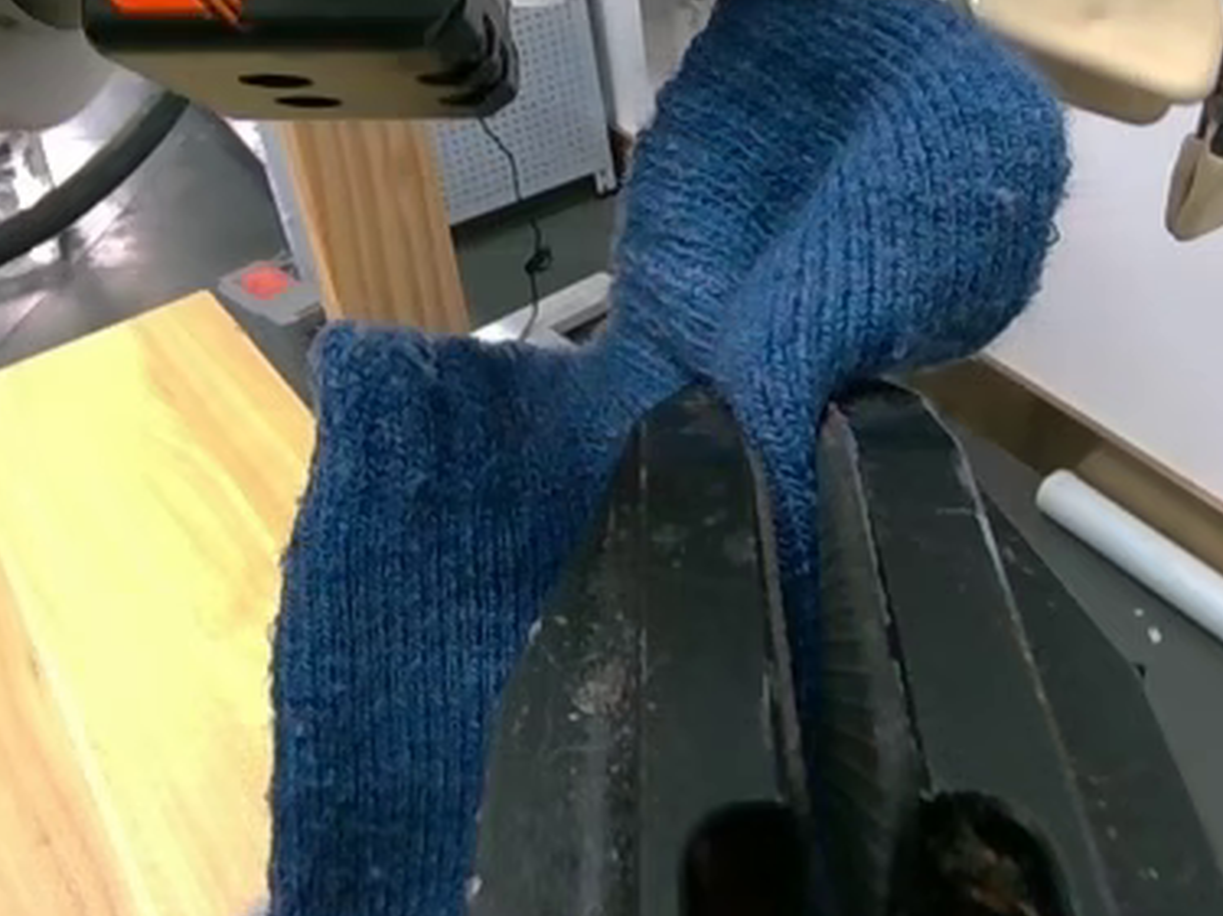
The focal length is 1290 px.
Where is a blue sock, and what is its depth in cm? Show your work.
Pixel: (843, 190)
Edges: (275, 816), (978, 27)
Size in the image = √((978 - 275)² + (816 - 27)²) = 1057 px
True size ≈ 8.1 cm
Depth = focal length · true size / size in the image = 1290 · 8.1 / 1057 = 9.9 cm
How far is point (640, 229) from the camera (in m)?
0.113
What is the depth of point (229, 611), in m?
0.348
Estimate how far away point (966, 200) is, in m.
0.099
